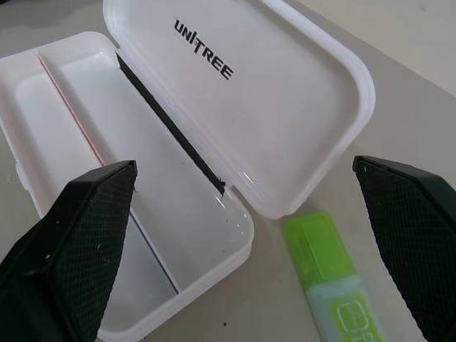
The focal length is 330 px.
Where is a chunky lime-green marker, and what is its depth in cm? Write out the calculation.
Location: (333, 286)
Edges: (306, 293), (356, 273)
Size in the image = √((356 - 306)² + (293 - 273)²) = 54 px
Real size ≈ 2.6 cm
Distance = focal length × real size / size in the image = 330 × 2.6 / 54 = 15.9 cm
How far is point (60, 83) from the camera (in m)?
0.232
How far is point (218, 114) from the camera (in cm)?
17.4
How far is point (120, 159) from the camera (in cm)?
19.6
